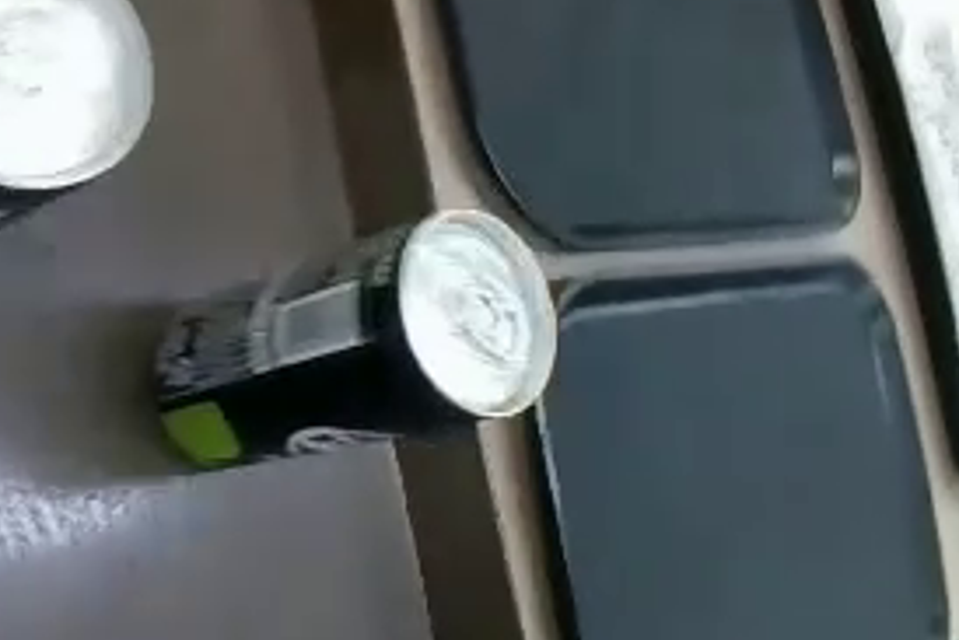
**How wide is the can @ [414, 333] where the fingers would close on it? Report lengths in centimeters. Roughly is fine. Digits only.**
4

